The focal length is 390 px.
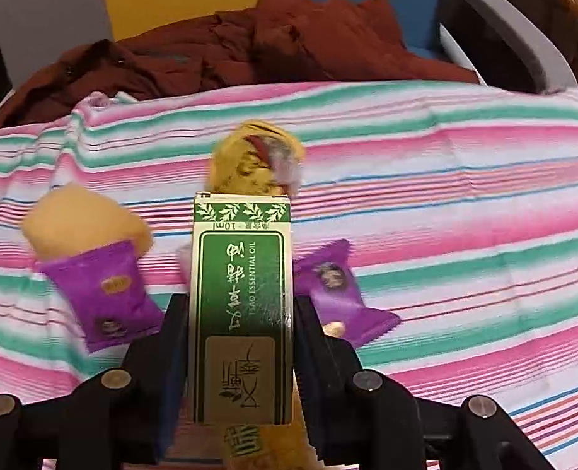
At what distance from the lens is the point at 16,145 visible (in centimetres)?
34.2

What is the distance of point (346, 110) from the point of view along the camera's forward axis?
31.6 cm

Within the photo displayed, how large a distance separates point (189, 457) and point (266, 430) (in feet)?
0.154

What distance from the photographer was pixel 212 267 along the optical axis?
113 mm

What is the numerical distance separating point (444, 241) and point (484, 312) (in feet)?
0.180

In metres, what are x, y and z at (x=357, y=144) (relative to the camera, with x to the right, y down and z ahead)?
(0.055, -0.070, 0.296)

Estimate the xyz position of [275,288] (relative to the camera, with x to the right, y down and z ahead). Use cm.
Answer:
(-0.4, 1.6, 11.2)

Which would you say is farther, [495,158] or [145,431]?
[495,158]

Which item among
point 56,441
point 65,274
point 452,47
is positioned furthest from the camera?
point 452,47

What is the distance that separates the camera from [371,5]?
0.561 m

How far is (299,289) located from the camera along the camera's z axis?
0.198 m

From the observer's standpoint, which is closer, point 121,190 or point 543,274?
point 543,274

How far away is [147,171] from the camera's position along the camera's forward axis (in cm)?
29.4

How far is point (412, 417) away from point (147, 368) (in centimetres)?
5.9

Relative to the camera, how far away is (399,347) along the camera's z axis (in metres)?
0.205

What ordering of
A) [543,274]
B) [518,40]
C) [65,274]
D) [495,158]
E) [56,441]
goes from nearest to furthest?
[56,441], [65,274], [543,274], [495,158], [518,40]

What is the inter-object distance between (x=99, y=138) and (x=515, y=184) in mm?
363

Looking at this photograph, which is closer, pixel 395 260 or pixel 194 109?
pixel 395 260

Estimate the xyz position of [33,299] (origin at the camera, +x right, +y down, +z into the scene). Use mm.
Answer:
(-173, 48, 223)

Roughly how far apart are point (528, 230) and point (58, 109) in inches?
25.35

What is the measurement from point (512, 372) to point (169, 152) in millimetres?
295

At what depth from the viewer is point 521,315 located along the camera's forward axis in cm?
20.6

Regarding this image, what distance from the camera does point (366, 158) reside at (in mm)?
287
